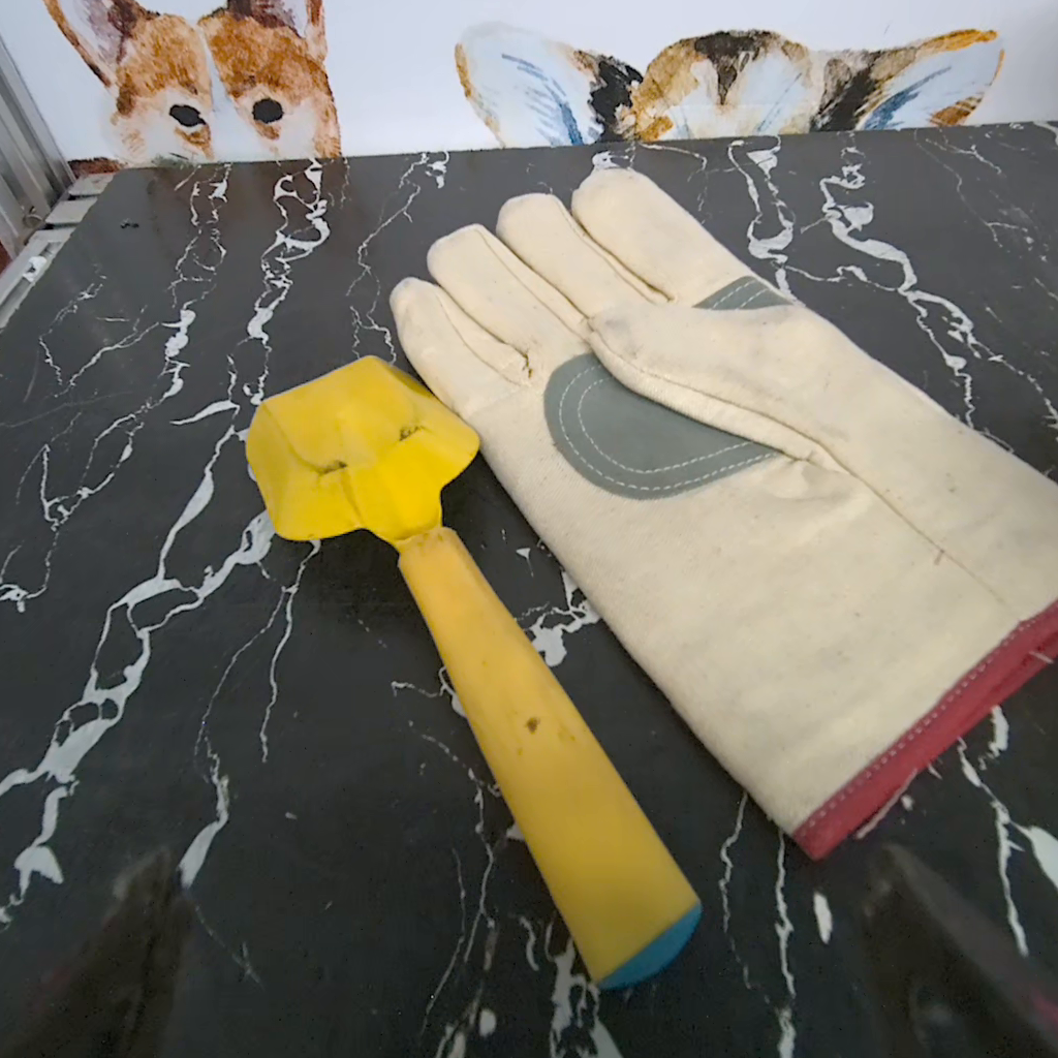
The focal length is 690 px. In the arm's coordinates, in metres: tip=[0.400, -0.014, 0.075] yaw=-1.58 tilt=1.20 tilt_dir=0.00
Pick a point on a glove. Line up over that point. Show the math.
Glove: pixel (740, 495)
Spot straight below the gripper: (541, 984)
Gap right in the picture: about 0.063 m
Gap up in the picture: about 0.116 m
Picture right, in the arm's axes = (cos(yaw), sin(yaw)) = (cos(-1.58), sin(-1.58)) = (-0.009, -1.000)
Picture up, in the arm's axes = (-sin(yaw), cos(yaw)) = (1.000, -0.009)
Move = gap right * picture right + gap up * picture up = 0.063 * (-0.009, -1.000) + 0.116 * (1.000, -0.009) = (0.115, -0.064) m
Target = tip + move = (0.400, -0.014) + (0.115, -0.064) = (0.515, -0.078) m
Length of the move = sqrt(0.115^2 + (-0.064)^2) = 0.132 m
Already lined up (within 0.02 m)? 0.132 >= 0.02, so no
